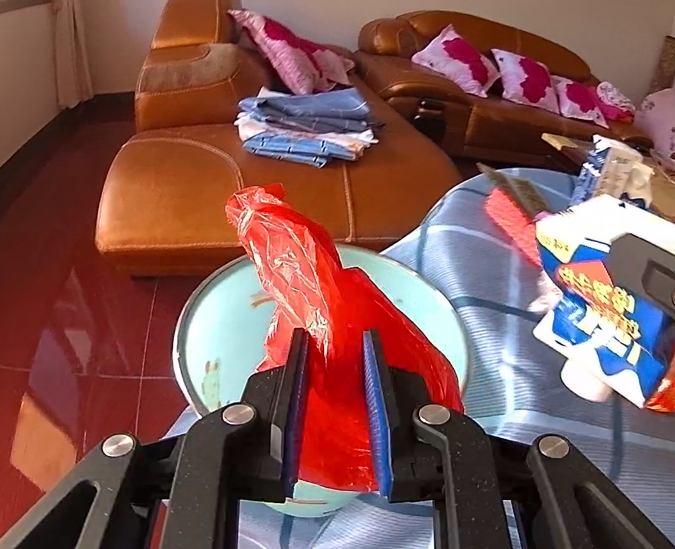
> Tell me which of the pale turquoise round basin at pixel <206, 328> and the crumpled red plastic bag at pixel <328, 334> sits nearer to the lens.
the crumpled red plastic bag
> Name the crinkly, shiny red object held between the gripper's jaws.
A plastic bag
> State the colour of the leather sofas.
Brown
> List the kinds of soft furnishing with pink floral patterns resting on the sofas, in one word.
Cushions
